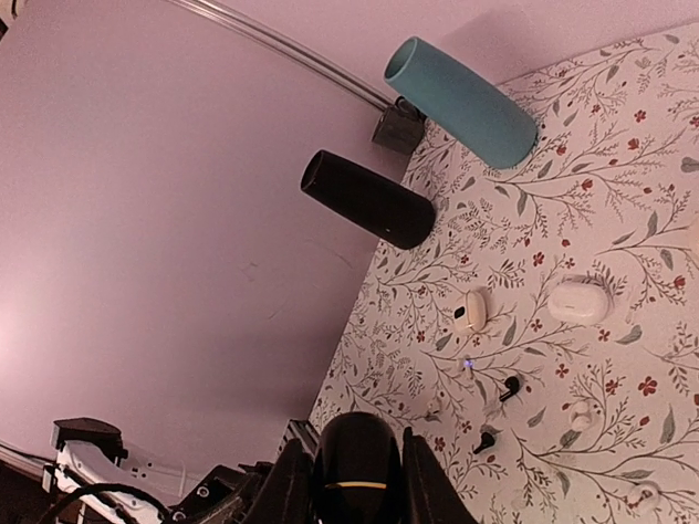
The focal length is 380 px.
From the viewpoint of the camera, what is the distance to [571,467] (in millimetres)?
263

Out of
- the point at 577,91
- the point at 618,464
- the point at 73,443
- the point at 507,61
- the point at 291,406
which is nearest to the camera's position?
the point at 618,464

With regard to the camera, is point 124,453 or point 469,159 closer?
point 124,453

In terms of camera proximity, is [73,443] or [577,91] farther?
[577,91]

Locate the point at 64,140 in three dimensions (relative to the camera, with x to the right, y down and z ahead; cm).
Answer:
(-54.3, -23.0, 55.1)

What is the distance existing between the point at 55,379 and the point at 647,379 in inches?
35.63

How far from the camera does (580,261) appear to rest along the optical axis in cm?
34.5

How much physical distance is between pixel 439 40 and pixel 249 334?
0.652 m

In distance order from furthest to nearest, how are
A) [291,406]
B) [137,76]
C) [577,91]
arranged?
[291,406], [137,76], [577,91]

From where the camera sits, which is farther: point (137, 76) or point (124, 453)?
point (137, 76)

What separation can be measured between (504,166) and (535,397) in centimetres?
31.6

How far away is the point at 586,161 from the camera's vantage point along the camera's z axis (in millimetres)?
375

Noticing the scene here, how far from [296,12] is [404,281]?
53.5 cm

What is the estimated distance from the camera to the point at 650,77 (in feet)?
1.013

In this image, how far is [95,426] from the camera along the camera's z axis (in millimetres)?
353

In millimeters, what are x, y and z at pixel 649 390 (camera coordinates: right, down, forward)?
(249, 107, 231)

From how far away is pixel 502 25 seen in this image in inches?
17.80

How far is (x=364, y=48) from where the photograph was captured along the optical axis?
64.4 centimetres

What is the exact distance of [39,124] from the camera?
20.57 inches

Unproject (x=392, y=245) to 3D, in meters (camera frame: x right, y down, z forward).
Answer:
(0.080, -0.030, 0.706)

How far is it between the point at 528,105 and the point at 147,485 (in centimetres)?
69.6

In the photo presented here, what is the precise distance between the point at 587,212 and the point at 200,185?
63.9 cm

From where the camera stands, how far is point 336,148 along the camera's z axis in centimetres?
78.3
